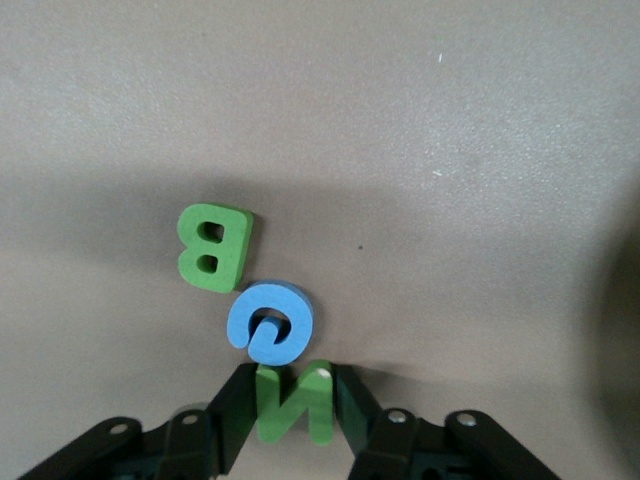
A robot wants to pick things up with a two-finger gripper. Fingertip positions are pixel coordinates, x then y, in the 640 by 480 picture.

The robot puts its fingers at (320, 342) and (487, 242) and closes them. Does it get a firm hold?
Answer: No

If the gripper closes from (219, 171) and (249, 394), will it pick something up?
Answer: Yes

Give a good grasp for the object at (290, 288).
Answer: [[183, 343], [340, 249]]

